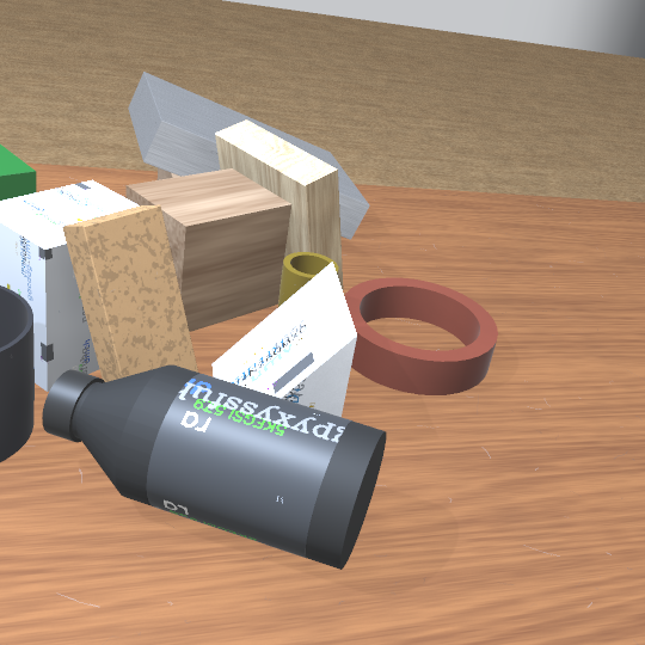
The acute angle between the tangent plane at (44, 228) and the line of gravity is 90 deg.
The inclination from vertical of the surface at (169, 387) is 81 deg.
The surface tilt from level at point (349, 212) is 90 deg.
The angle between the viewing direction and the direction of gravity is 59 deg.
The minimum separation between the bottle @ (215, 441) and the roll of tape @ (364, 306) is 10.1 cm.
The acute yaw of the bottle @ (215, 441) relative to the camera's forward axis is 76 deg.
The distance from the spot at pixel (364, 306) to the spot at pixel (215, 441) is 21.2 cm.
